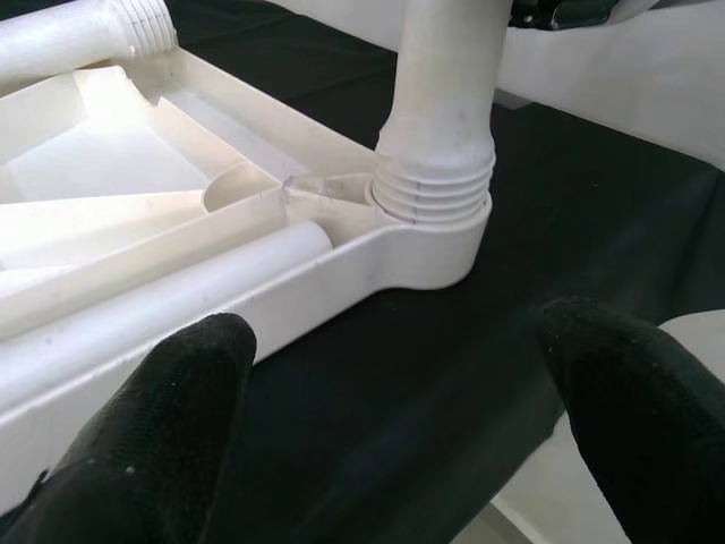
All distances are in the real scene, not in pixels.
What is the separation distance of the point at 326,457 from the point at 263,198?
12.5 centimetres

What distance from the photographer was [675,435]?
6.4 centimetres

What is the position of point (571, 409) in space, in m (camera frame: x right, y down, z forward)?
(0.038, 0.026, 0.088)

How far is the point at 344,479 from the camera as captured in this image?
176mm

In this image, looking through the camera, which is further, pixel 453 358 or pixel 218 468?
pixel 453 358

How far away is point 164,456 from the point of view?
6.2cm

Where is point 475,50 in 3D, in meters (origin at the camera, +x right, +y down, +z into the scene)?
(0.041, -0.086, 0.181)

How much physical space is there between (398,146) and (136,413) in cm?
16.7

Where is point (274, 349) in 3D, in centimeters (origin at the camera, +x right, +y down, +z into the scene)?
(-4.2, 3.5, 20.8)

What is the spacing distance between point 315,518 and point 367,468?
0.087ft

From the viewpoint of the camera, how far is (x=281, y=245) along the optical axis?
215mm

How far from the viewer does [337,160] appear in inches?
11.59

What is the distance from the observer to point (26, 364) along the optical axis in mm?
160

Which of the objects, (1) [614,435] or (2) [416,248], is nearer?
(1) [614,435]

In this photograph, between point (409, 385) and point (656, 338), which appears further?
point (409, 385)

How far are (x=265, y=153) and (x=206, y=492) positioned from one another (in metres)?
0.294

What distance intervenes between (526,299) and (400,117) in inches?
4.64

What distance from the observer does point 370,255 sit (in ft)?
0.714

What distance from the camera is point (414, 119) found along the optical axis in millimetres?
197

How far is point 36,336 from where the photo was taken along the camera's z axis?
0.169 metres

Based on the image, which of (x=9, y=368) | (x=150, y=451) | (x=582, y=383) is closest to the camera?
(x=150, y=451)

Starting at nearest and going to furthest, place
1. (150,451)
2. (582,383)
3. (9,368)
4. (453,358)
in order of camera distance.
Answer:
(150,451) < (582,383) < (9,368) < (453,358)

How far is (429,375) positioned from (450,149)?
101mm
